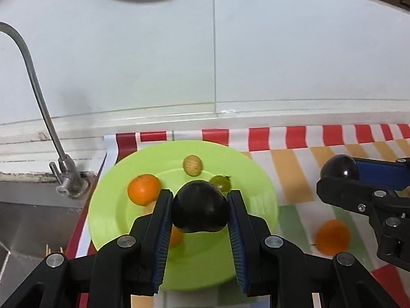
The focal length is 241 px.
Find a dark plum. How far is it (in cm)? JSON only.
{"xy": [200, 209], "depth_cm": 10.6}
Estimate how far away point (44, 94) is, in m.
0.334
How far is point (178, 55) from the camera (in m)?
0.319
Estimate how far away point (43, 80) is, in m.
0.320
